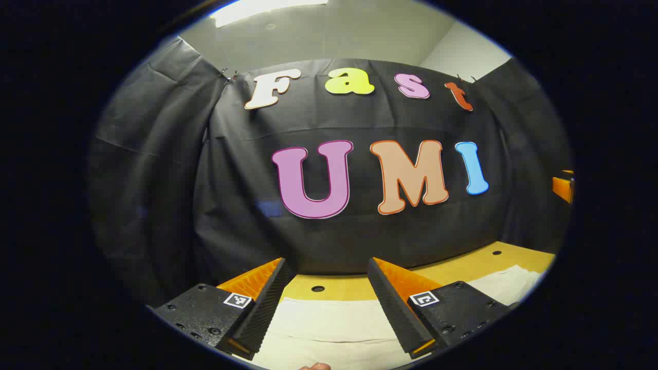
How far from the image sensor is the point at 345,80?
0.706 meters

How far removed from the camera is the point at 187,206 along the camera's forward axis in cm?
57.1

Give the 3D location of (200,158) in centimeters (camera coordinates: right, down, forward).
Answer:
(-66.6, -17.6, 65.6)

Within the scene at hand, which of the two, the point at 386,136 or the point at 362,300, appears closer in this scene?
the point at 362,300

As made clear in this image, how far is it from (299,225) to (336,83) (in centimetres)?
81.8

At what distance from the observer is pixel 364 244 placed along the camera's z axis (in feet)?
2.036

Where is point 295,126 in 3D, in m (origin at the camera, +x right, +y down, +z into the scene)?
(-0.147, -0.309, 0.671)

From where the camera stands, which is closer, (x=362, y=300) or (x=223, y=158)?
(x=362, y=300)

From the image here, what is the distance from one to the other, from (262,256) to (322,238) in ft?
1.013

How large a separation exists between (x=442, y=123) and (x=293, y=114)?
0.739 m

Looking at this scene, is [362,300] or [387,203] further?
[387,203]

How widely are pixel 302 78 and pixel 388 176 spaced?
2.509ft

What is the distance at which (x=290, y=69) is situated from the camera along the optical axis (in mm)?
773

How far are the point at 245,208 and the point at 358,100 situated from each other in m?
0.769

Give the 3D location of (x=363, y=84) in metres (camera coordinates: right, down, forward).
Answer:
(0.183, -0.626, 0.700)

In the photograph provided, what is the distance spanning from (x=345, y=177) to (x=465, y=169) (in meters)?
0.591

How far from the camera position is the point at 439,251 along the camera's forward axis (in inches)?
22.97

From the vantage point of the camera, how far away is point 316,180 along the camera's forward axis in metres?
0.633

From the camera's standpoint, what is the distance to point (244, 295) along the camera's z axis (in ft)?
0.227

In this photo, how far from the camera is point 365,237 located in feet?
2.022

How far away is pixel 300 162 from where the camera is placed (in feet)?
2.115
